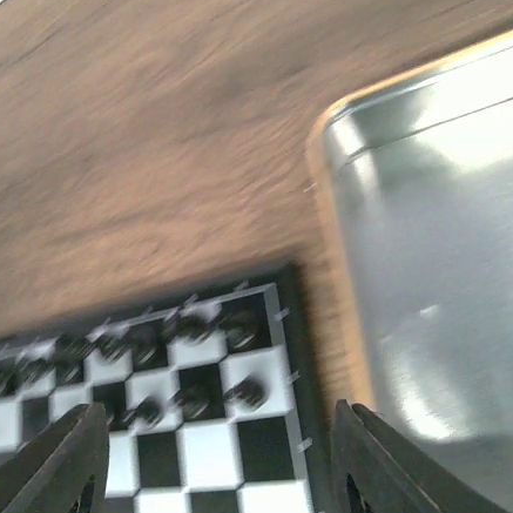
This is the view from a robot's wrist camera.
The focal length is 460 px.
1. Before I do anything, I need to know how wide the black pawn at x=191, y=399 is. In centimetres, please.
1.6cm
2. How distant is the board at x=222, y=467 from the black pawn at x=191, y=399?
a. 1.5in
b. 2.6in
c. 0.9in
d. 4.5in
a. 1.5in
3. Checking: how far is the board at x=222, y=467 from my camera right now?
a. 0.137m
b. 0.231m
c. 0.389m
b. 0.231m
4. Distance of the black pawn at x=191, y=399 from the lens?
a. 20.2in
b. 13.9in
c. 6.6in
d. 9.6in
d. 9.6in
